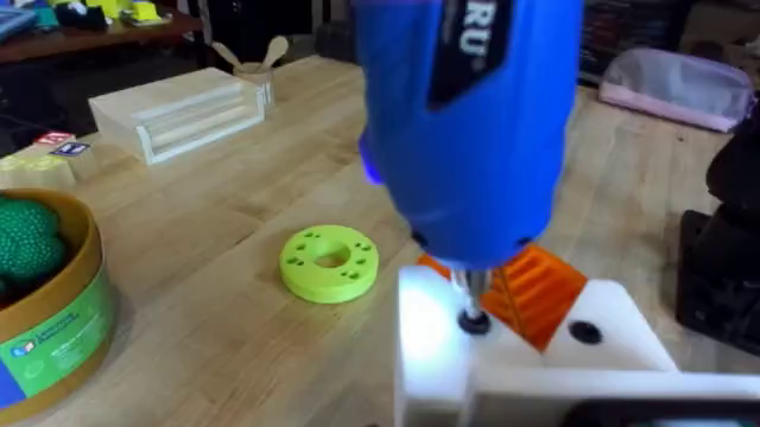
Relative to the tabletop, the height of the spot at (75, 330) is 5.7 cm.
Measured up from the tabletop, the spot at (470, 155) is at 24.4 cm.
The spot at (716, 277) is 1.9 cm above the tabletop.
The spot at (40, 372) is 4.5 cm above the tabletop.
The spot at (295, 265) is 1.9 cm above the tabletop.
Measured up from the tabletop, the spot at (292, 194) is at 0.0 cm.
